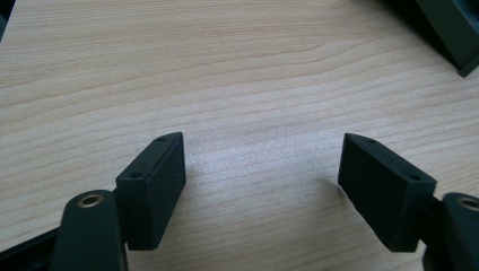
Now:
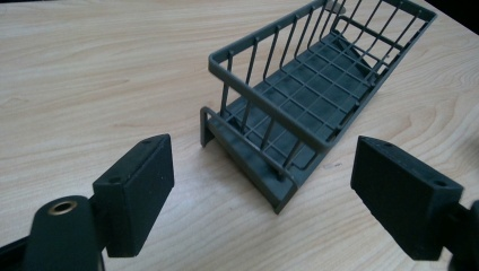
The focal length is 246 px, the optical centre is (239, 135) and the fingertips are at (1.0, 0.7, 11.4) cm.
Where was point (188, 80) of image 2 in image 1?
out of view
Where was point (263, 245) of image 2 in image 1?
[449, 105]
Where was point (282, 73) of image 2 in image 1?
out of view
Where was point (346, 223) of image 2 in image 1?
out of view
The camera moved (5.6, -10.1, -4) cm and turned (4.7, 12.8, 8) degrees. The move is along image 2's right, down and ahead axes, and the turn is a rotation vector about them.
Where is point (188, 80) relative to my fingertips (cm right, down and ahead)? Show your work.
Match in image 1: out of view, so can't triangulate
Estimated depth ≈ 28.1 cm
Right of the camera = (x - centre x) * depth / focal length = (188 - 239) * 28.1 / 246 = -5.8 cm
Down from the camera = (y - centre y) * depth / focal length = (80 - 135) * 28.1 / 246 = -6.3 cm
From the fingertips = (right, down, depth) - fingertips = (-5.8, -6.3, 28.1) - (1.0, 0.7, 11.4) = (-6.8, -7.0, 16.7) cm
Between the fingers? no
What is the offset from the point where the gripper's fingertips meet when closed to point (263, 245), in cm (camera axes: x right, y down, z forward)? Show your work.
Match in image 1: (449, 105)
Lens distortion: small
Corrected for the turn = (449, 105) rotated by (-4.7, -12.8, -8) degrees = (363, 107)
Shift in y = 107 - 245 = -138 px
Pixels from centre = 107 - 135 = -28 px
Depth = (focal length * move down - pixels from centre * move ahead) / shift = (246 * (-10.1) - (-28) * (-4)) / (-138) = (-2484.6 - 112) / (-138) = -2596.6 / (-138) = 18.8 cm
Right of the camera = (x - centre x) * depth / focal length = (263 - 239) * 18.8 / 246 = 1.8 cm
Down from the camera = (y - centre y) * depth / focal length = (245 - 135) * 18.8 / 246 = 8.4 cm
From the fingertips = (right, down, depth) - fingertips = (1.8, 8.4, 18.8) - (1.0, 0.7, 11.4) = (0.8, 7.7, 7.4) cm
Between the fingers? no
